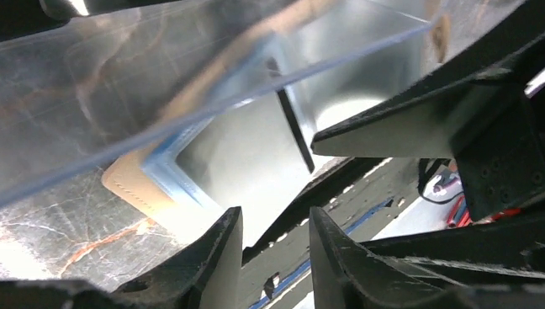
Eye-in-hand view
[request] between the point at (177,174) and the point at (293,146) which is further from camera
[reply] point at (293,146)
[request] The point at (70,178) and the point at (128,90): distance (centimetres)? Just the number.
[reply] 3.5
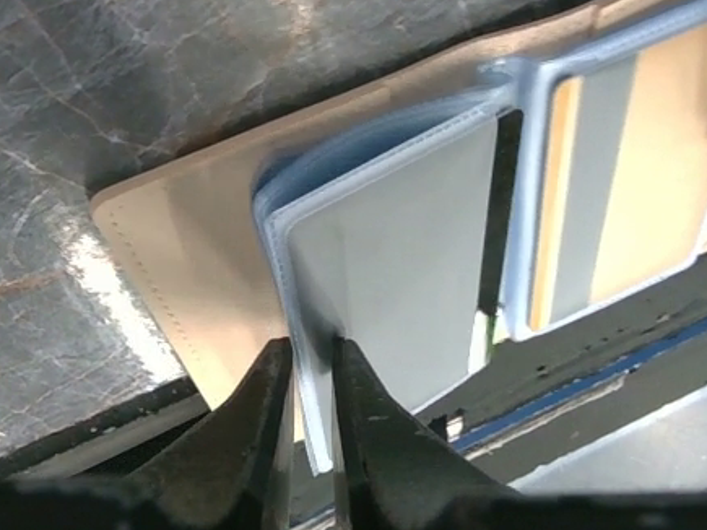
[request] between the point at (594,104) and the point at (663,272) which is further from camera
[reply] point at (663,272)
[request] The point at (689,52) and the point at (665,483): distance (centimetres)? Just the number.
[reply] 30.9
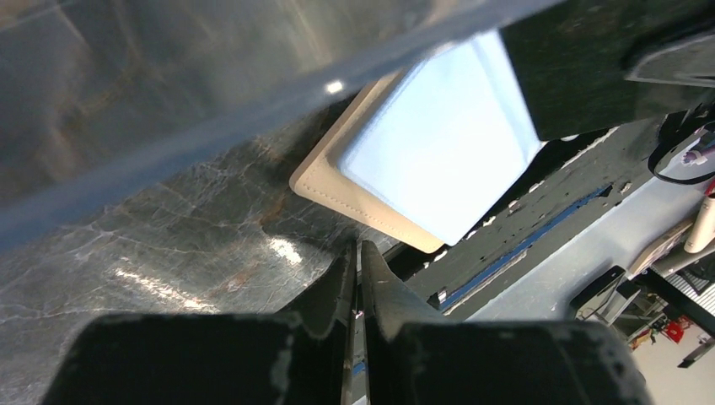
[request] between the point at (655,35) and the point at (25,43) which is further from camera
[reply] point at (655,35)
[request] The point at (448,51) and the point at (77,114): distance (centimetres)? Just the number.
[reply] 9.1
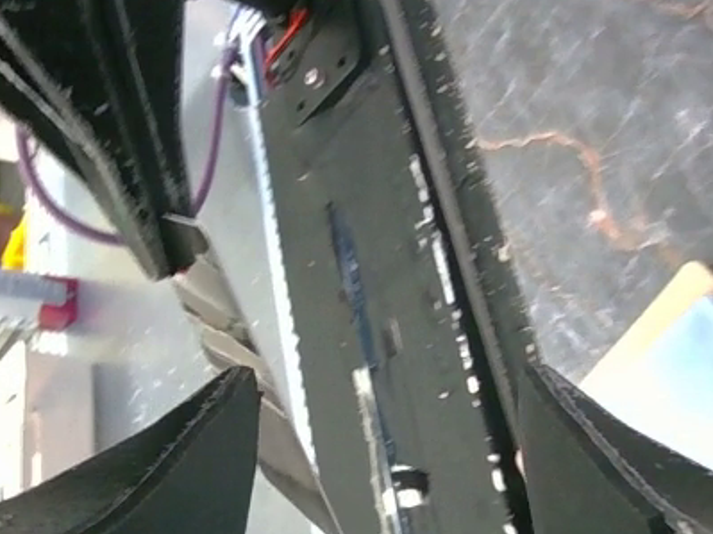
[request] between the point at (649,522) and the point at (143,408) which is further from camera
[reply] point at (143,408)
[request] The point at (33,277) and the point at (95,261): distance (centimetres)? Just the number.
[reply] 5.9
